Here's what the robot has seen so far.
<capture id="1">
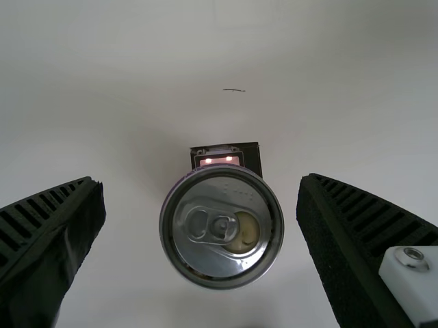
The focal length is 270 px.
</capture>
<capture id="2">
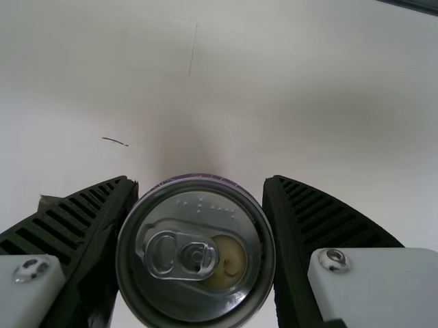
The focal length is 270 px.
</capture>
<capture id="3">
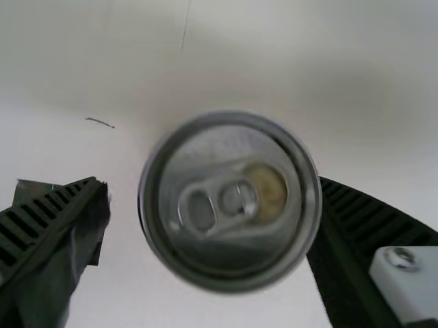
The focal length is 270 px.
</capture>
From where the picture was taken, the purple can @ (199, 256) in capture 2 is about 9.4 centimetres away.
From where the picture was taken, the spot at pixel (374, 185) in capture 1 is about 29.1 centimetres away.
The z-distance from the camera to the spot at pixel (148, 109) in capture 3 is 22.3 centimetres.
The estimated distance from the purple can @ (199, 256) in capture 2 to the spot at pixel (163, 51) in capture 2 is 20.4 centimetres.
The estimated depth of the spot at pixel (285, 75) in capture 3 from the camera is 24.5 centimetres.
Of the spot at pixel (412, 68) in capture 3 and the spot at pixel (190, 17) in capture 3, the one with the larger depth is the spot at pixel (412, 68) in capture 3.
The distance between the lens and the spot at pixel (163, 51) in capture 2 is 24.3 centimetres.
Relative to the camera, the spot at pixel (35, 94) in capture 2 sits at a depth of 22.5 centimetres.
